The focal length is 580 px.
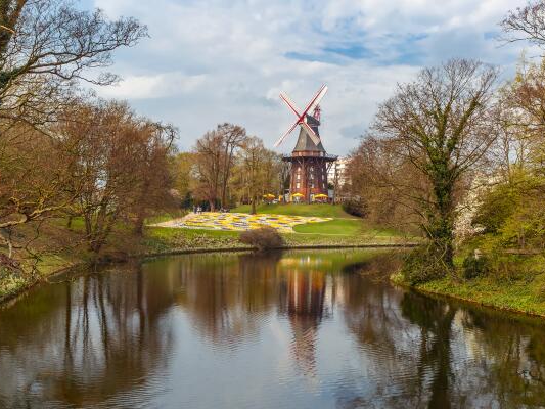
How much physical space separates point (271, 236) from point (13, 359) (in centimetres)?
3537

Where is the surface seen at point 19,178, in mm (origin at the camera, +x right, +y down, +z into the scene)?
(-6433, -664, 14693)

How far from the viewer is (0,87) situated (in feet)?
43.7

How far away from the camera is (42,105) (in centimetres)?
1397

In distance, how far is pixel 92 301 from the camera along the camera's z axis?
23.9m

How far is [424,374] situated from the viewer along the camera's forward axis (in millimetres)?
14452

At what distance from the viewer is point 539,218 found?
19787 millimetres

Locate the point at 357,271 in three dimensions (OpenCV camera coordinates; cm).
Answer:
(517, 408, 3504)

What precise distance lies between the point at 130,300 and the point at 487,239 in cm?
1549

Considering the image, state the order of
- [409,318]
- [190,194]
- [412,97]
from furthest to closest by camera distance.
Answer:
[190,194]
[412,97]
[409,318]

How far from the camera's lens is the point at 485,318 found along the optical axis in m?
21.1

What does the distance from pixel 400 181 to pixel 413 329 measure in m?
13.9

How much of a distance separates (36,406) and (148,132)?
3009 cm

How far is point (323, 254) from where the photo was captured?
46763 mm

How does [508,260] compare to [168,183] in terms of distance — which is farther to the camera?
[168,183]

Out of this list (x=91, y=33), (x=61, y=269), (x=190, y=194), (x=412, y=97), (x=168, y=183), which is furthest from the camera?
(x=190, y=194)

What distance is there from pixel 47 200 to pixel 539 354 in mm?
13655

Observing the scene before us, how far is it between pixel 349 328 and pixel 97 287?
524 inches

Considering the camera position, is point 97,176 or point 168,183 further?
point 168,183

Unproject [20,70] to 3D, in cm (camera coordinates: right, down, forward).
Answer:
(-570, -305, 1307)

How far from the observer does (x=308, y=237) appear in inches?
2148

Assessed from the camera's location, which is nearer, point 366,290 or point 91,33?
point 91,33

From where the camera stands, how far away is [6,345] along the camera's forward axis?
15970mm
